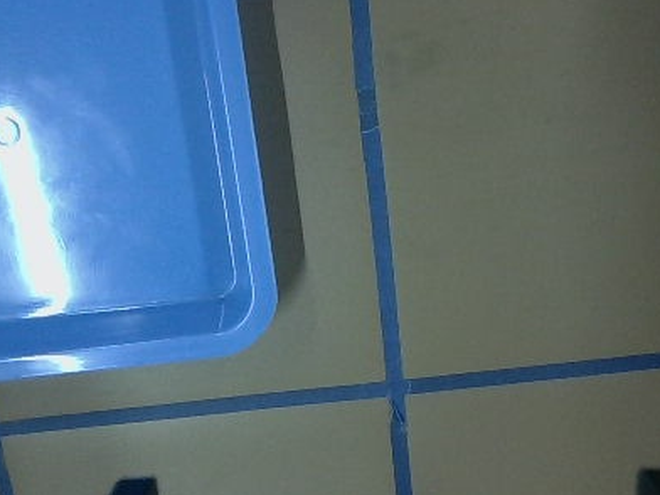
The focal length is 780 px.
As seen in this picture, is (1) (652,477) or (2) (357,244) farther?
(2) (357,244)

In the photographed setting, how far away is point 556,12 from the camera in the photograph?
1.332 ft

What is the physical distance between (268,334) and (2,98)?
0.643 feet

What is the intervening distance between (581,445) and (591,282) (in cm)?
10.4

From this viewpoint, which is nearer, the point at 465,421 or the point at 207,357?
the point at 207,357

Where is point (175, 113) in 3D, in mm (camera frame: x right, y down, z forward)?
(-83, -72, 421)

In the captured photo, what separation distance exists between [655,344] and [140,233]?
0.999ft

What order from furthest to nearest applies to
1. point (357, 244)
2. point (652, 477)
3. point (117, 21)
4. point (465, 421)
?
1. point (465, 421)
2. point (357, 244)
3. point (117, 21)
4. point (652, 477)

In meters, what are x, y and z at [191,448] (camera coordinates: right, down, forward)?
(-0.084, 0.122, 0.482)

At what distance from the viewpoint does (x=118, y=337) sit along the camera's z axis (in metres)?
0.432

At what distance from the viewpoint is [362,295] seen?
17.81 inches

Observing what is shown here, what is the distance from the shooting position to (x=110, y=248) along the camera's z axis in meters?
0.443

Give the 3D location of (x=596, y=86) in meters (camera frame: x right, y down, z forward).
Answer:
(0.144, -0.087, 0.417)

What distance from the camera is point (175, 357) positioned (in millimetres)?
431

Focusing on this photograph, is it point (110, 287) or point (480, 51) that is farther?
point (110, 287)

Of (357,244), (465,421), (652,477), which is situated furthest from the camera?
(465,421)

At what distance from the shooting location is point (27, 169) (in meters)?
0.430

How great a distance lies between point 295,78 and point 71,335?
0.619 feet

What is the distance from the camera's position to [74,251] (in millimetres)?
444

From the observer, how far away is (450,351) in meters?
0.463

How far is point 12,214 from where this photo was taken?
0.437 m

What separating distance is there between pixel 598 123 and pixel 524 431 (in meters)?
0.189

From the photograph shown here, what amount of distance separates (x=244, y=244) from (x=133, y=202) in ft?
0.230
